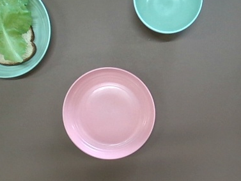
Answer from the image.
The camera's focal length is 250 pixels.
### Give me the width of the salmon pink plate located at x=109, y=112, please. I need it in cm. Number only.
19.8

